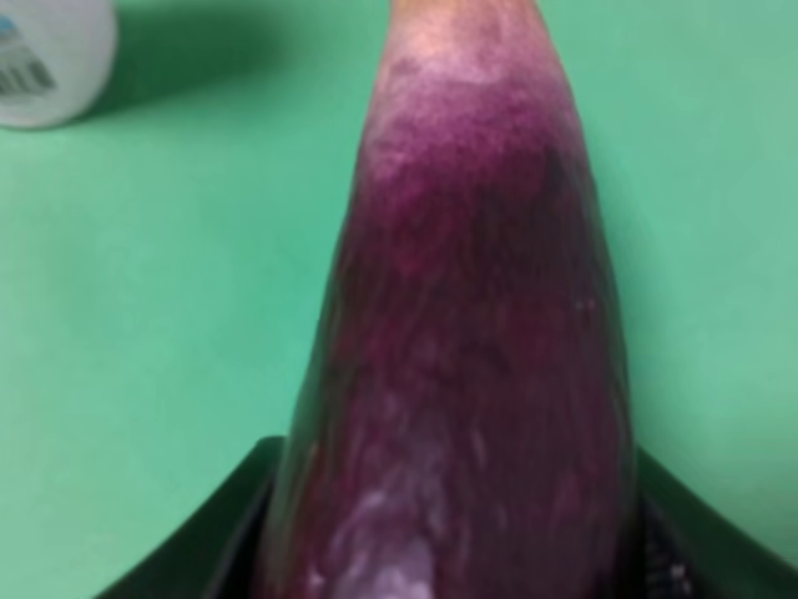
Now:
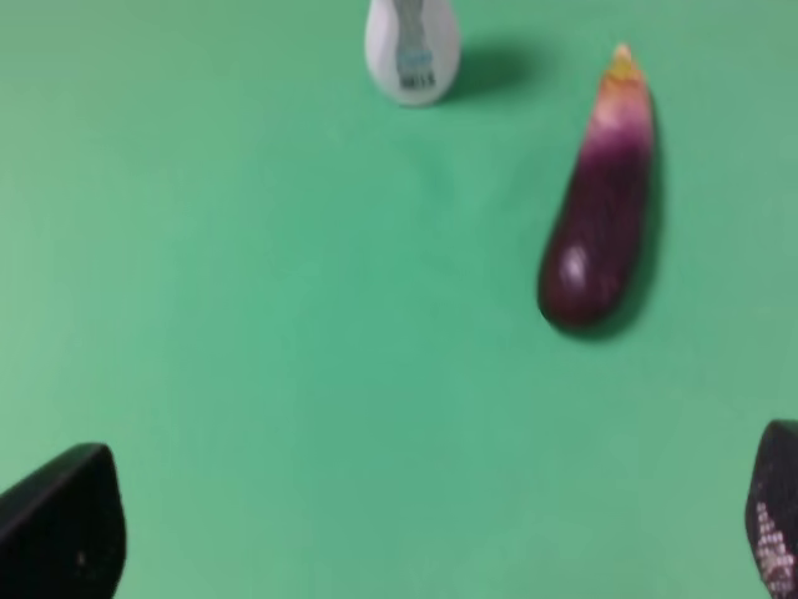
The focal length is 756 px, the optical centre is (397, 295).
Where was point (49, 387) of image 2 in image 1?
out of view
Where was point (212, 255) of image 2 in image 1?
out of view
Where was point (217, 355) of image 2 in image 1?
out of view
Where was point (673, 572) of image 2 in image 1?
out of view
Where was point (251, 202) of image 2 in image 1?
out of view
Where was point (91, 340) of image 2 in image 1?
out of view
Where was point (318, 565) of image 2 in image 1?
out of view
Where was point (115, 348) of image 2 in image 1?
out of view
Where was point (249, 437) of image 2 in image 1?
out of view
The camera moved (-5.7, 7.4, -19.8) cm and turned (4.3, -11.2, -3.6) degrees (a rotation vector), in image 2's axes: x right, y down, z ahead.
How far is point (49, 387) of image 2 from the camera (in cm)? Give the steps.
Same point in image 1: out of view, so can't triangulate
Depth by eye ≈ 37.0 cm
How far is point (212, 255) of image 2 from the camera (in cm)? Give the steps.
Same point in image 1: out of view, so can't triangulate
Depth by eye ≈ 39.0 cm
